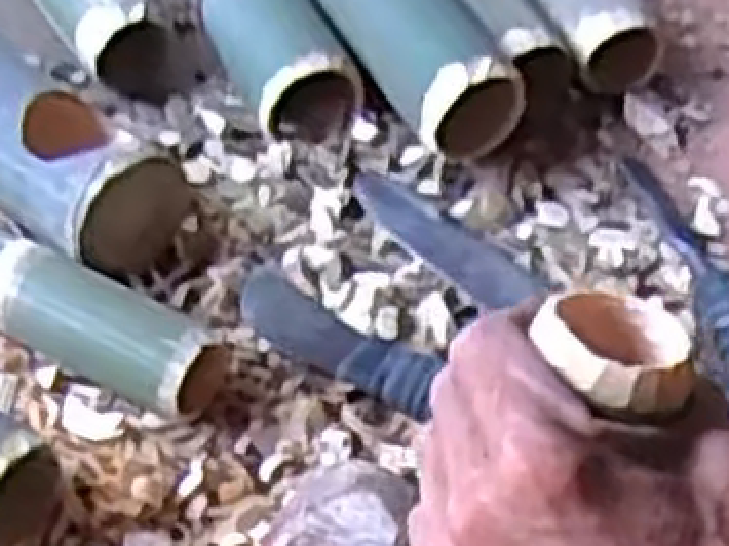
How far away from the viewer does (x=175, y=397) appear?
0.649 meters

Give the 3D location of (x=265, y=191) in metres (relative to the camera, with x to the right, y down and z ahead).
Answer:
(-0.053, -0.043, 0.785)

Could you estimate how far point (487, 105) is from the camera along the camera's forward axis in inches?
29.76

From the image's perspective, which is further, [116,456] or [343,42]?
[343,42]

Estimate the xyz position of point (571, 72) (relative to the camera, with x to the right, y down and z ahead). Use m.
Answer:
(0.112, -0.109, 0.810)

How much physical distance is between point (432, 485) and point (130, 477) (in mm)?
294

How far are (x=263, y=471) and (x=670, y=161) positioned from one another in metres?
0.297

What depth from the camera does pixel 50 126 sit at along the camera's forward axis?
0.738 m

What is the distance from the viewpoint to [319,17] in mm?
814

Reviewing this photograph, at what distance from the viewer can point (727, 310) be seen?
0.699m

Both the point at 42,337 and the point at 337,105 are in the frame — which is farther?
the point at 337,105

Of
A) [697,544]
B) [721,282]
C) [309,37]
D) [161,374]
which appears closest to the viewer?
[697,544]

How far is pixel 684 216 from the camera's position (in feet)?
2.572

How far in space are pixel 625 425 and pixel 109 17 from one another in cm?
52.3

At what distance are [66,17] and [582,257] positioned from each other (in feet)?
1.051

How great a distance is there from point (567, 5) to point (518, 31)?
0.039 meters

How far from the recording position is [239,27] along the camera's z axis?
2.672ft

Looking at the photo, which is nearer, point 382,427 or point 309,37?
point 382,427

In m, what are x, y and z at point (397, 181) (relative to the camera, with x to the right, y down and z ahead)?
(0.017, -0.048, 0.783)

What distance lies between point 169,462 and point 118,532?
41 millimetres

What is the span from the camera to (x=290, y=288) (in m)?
0.718

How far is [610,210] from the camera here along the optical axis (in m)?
0.773

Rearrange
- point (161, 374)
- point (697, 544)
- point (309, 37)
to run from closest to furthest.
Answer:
1. point (697, 544)
2. point (161, 374)
3. point (309, 37)
